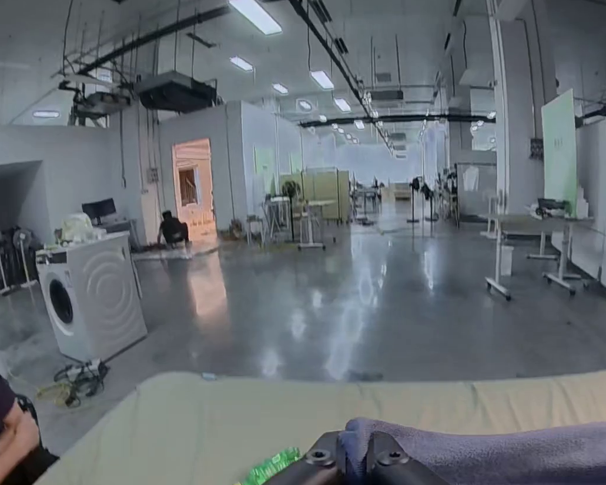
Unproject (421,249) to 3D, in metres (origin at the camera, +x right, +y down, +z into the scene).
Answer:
(1.758, 0.082, 4.797)

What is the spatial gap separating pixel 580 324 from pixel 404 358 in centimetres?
148.9

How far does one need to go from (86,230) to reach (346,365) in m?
2.101

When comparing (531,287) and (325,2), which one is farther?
(325,2)

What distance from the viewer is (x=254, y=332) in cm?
249.1

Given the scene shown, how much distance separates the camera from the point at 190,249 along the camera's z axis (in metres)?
6.313

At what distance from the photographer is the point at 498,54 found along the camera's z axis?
15.609 feet

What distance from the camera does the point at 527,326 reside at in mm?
2033

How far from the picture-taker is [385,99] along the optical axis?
22.957 feet

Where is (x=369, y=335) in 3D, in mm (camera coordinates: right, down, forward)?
(463, 654, 2263)

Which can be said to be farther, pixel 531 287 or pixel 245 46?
pixel 245 46

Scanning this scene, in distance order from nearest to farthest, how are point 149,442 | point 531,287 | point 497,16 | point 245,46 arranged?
point 149,442 < point 531,287 < point 497,16 < point 245,46

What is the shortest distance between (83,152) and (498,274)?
302.18 inches

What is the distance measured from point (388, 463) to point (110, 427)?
39.15 inches

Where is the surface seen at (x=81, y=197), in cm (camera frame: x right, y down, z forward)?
(-458.5, -104.8, 605.7)

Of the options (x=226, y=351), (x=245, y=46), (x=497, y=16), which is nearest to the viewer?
(x=226, y=351)

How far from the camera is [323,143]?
733.4cm

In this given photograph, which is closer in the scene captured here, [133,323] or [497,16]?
[133,323]

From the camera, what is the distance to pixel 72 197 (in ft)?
19.134

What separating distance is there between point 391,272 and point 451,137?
4.172 metres

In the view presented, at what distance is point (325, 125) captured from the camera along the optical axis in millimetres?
7333

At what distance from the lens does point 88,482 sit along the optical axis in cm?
53.8

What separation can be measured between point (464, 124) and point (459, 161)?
0.820 m
